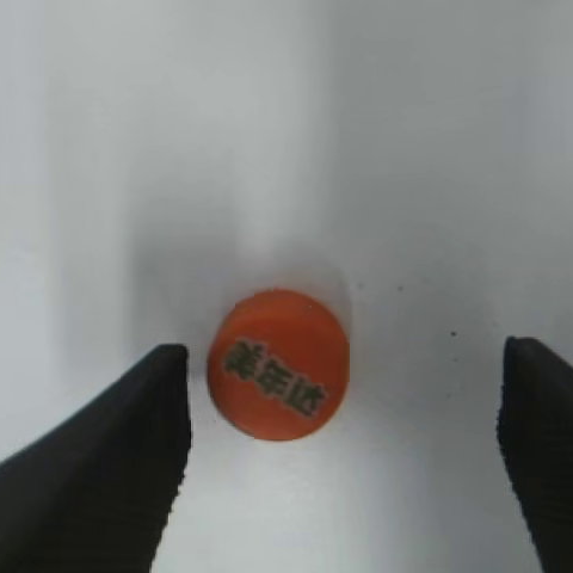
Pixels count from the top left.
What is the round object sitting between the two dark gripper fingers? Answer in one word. Cap
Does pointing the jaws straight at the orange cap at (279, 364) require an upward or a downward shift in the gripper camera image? up
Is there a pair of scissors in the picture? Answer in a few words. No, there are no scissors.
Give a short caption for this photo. Bottle cap between gripper fingers
